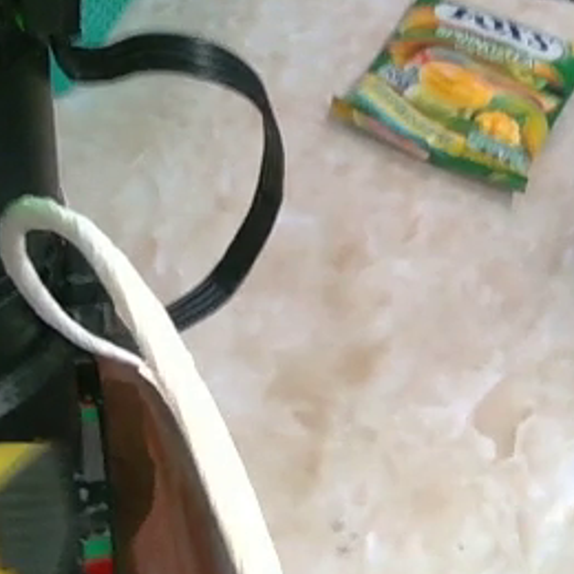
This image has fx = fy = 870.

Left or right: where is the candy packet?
Right
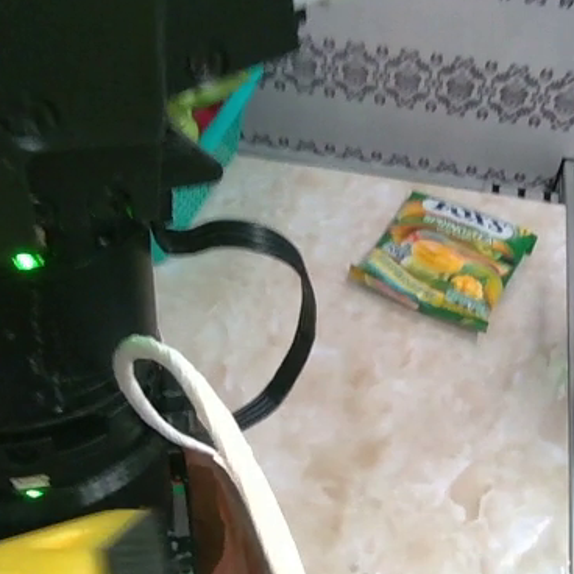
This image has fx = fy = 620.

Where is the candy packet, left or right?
Right
